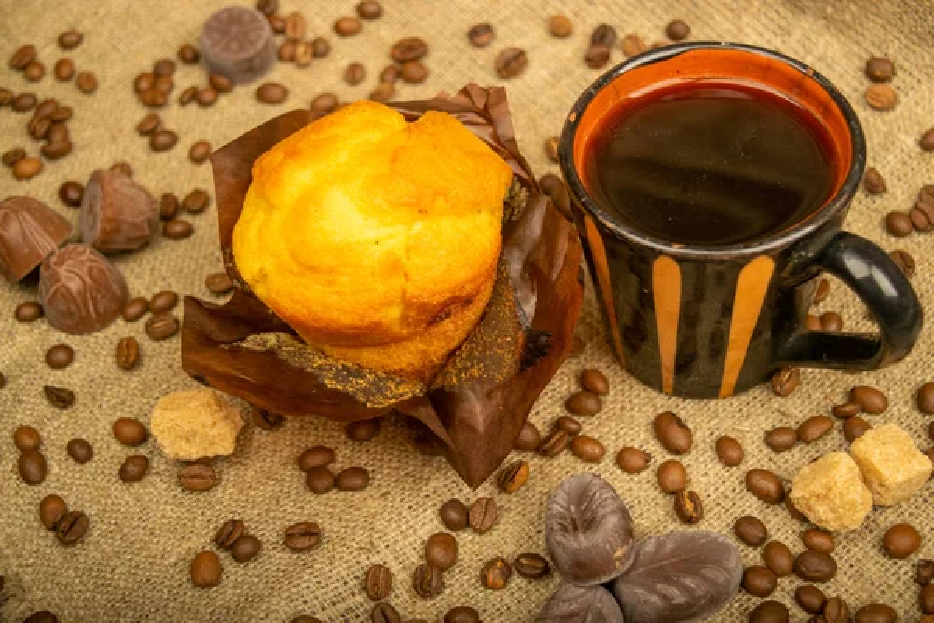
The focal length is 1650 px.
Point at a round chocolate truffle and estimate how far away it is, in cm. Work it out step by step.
Position in the image: (80, 290)
Edge pixels: (52, 256), (108, 324)
Size in the image = √((108 − 52)² + (324 − 256)²) = 88 px
True size ≈ 2.8 cm
Distance = focal length × true size ÷ size in the image = 1650 × 2.8 ÷ 88 = 52.5 cm
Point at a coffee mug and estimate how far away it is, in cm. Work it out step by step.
Position in the image: (743, 279)
Edge pixels: (615, 67), (811, 366)
Size in the image = √((811 − 615)² + (366 − 67)²) = 358 px
True size ≈ 9.6 cm
Distance = focal length × true size ÷ size in the image = 1650 × 9.6 ÷ 358 = 44.2 cm
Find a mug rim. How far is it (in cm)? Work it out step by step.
Position in the image: (710, 249)
Edge pixels: (558, 150), (863, 168)
Size in the image = √((863 − 558)² + (168 − 150)²) = 306 px
True size ≈ 7.9 cm
Distance = focal length × true size ÷ size in the image = 1650 × 7.9 ÷ 306 = 42.6 cm
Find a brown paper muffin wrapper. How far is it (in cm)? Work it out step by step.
Position in the image: (469, 374)
Edge pixels: (182, 330), (581, 299)
Size in the image = √((581 − 182)² + (330 − 299)²) = 400 px
True size ≈ 11.3 cm
Distance = focal length × true size ÷ size in the image = 1650 × 11.3 ÷ 400 = 46.6 cm
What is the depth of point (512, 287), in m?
0.468
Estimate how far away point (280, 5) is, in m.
0.588
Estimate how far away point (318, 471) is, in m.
0.482
